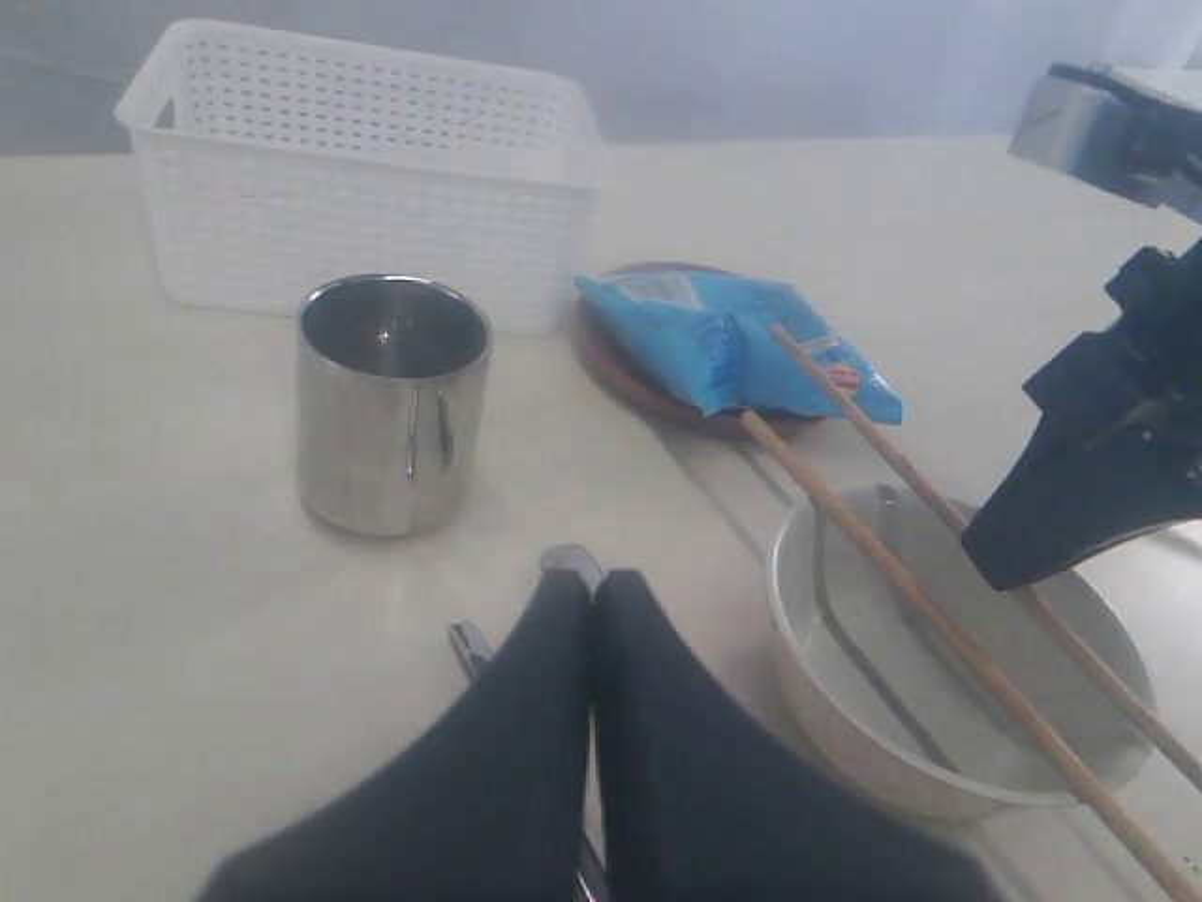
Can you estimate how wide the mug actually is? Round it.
Roughly 0.06 m.

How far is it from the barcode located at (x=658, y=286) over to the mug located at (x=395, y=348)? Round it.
Roughly 0.16 m.

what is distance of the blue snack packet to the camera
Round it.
Roughly 0.43 m.

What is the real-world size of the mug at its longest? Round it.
Roughly 0.10 m.

